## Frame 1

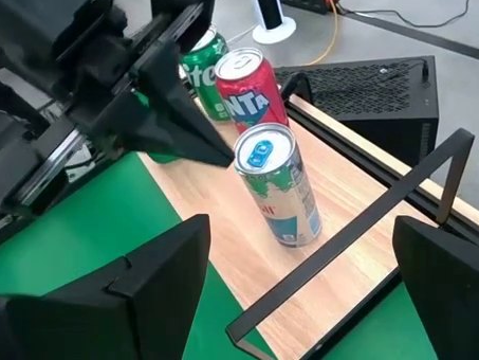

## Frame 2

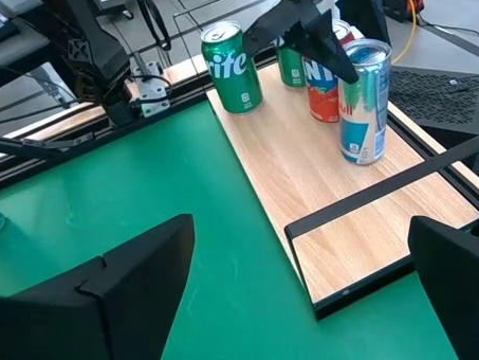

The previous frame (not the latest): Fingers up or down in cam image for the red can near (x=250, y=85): up
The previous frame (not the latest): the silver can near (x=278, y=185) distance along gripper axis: 15.4 cm
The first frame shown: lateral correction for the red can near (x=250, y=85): left
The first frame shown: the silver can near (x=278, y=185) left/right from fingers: 0.5 cm to the left
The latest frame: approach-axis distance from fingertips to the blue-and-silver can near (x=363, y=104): 25.8 cm
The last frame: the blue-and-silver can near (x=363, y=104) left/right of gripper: right
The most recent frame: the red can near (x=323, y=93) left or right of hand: right
